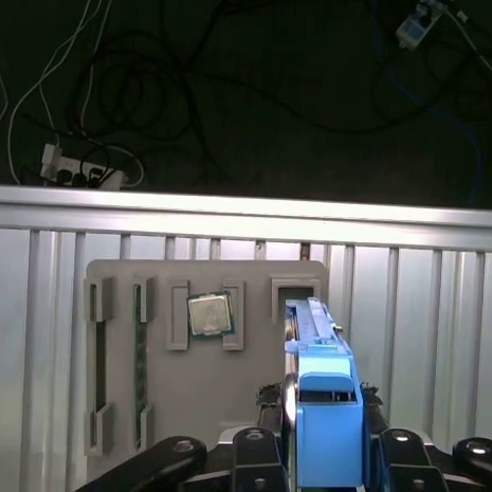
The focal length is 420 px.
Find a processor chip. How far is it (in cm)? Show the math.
Position in the image: (210, 311)
Opposite edges: (208, 293), (212, 335)
Span in pixels = √((212 - 208)² + (335 - 293)²) = 42 px
True span ≈ 3.6 cm
Depth = focal length × true span / span in pixels = 420 × 3.6 / 42 = 36.0 cm
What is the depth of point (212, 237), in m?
0.368
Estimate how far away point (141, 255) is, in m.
0.362
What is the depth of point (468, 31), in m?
1.171
